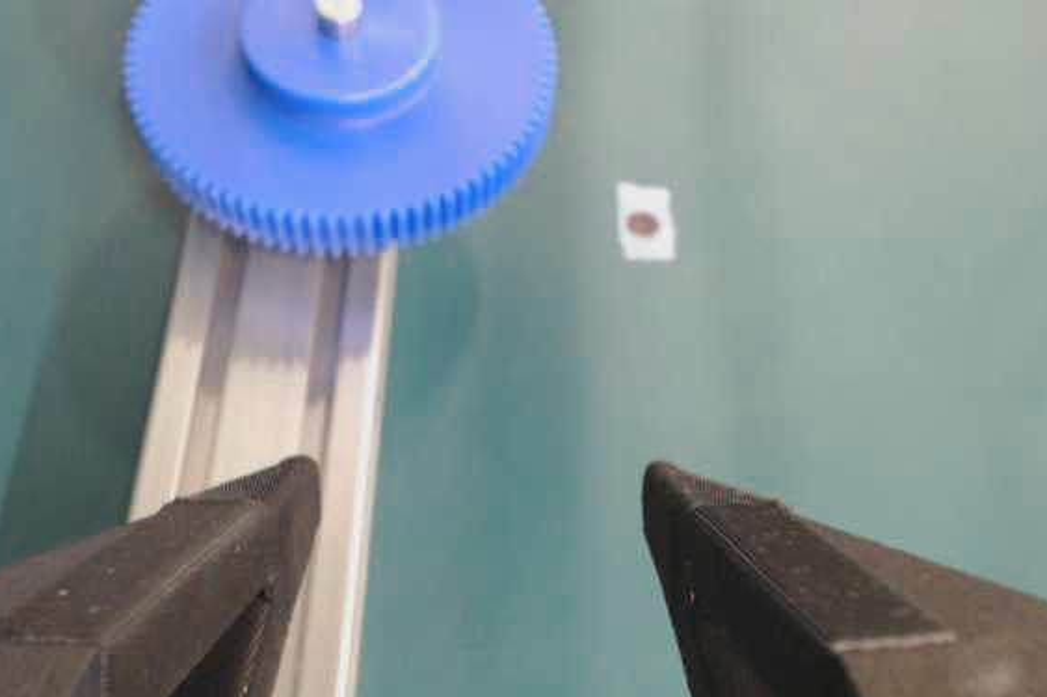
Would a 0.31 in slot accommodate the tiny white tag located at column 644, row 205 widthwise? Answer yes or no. no
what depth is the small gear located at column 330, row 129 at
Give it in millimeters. Its depth is about 327 mm.
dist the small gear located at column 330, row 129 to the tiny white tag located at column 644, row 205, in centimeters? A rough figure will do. I get 12 cm.
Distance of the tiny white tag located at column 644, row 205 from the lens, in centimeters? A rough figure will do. I'd say 41 cm.
